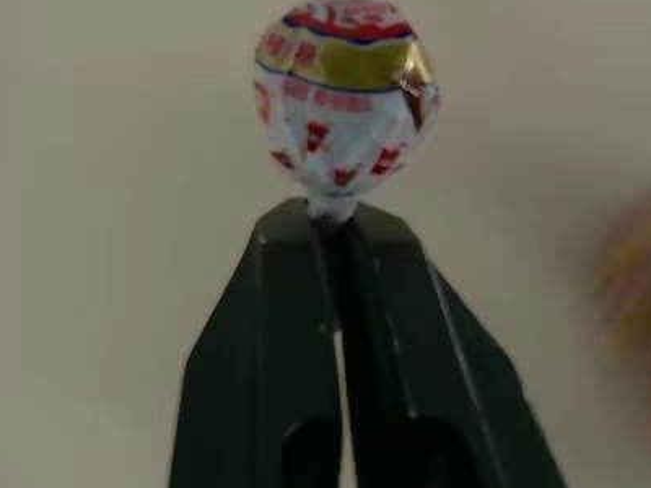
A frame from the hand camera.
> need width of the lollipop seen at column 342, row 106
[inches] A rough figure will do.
The breadth of the lollipop seen at column 342, row 106 is about 1 in.
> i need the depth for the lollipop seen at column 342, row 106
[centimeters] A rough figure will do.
The range from the camera to the lollipop seen at column 342, row 106 is 8 cm.
